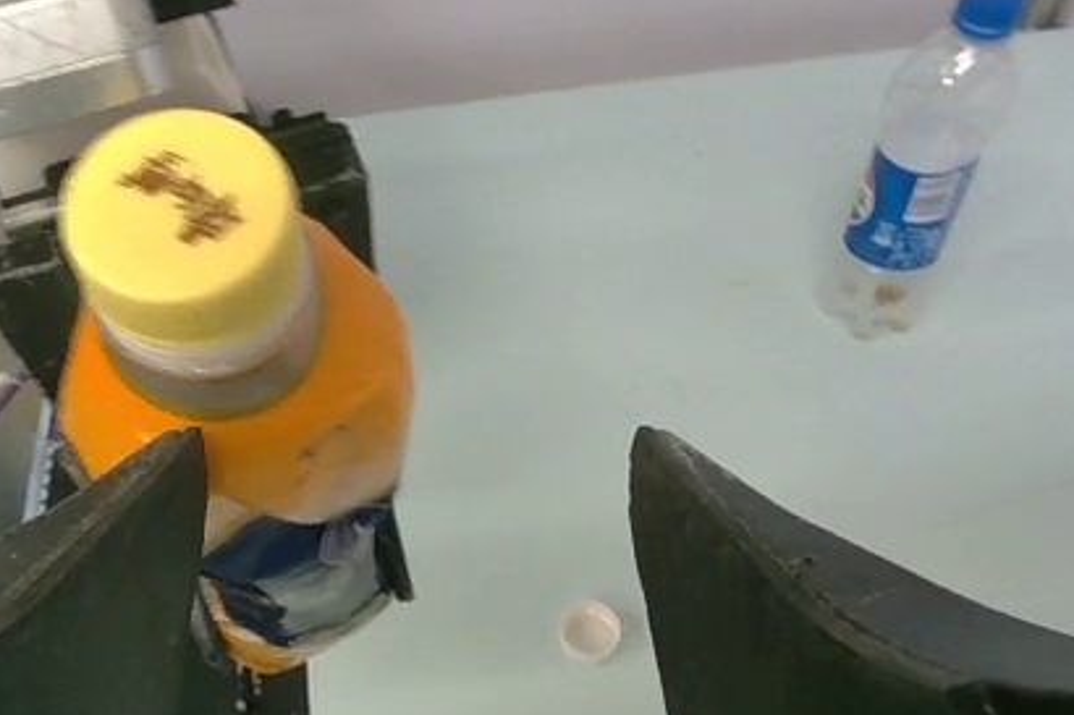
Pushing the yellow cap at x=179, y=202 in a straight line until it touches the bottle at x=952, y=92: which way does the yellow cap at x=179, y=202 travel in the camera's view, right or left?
right
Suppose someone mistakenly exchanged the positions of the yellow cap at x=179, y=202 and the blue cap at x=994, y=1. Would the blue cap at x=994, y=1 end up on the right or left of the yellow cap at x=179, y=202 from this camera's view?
left
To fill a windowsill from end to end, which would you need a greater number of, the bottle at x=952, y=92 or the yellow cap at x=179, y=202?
the yellow cap
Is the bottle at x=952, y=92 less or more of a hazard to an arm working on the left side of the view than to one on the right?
less
